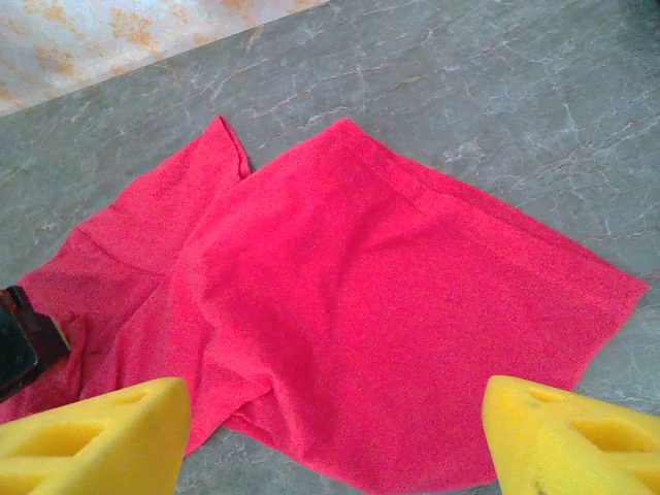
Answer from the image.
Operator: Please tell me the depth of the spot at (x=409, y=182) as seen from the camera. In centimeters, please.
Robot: Along the camera's viewing axis, the spot at (x=409, y=182) is 29.7 centimetres out.
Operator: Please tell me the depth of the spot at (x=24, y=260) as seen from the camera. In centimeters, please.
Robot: Along the camera's viewing axis, the spot at (x=24, y=260) is 46.2 centimetres out.
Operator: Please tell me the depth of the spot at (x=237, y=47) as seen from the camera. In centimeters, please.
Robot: Along the camera's viewing axis, the spot at (x=237, y=47) is 45.0 centimetres out.
